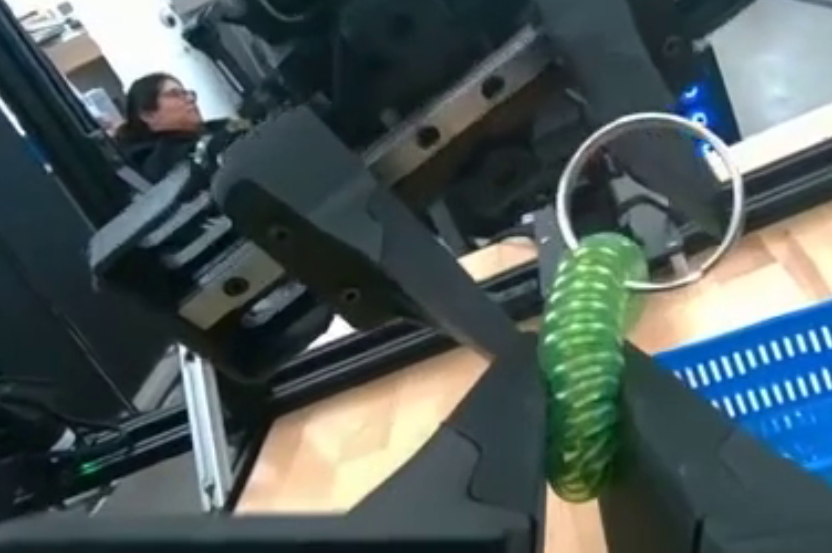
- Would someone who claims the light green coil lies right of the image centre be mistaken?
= no
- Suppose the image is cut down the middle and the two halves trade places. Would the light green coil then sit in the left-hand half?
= yes
